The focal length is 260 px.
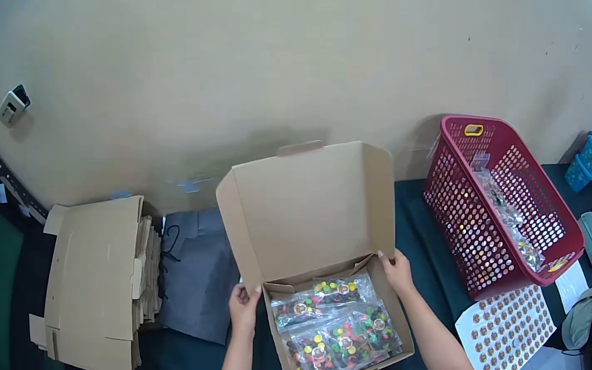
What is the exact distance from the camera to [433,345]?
37.0cm

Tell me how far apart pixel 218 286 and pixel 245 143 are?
0.415 meters

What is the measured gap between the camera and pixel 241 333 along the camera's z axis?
1.452 ft

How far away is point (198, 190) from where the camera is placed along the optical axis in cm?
75.7

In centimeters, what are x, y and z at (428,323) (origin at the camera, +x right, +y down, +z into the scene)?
(26.8, 27.6, 40.8)

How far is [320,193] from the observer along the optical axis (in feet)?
1.902

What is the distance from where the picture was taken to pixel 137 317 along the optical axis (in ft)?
1.514

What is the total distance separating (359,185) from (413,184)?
1.225 feet

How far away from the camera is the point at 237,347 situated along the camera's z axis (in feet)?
1.382

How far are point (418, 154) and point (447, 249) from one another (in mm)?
335

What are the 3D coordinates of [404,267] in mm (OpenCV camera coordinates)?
(251, 189, 529)

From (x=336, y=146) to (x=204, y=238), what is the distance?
49.1cm

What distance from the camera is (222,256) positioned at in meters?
0.715

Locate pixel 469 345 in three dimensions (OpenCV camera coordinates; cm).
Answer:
(50.5, 45.4, 49.7)

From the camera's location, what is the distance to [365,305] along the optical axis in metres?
0.612

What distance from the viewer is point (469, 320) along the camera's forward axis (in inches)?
21.69

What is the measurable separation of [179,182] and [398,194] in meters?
0.725
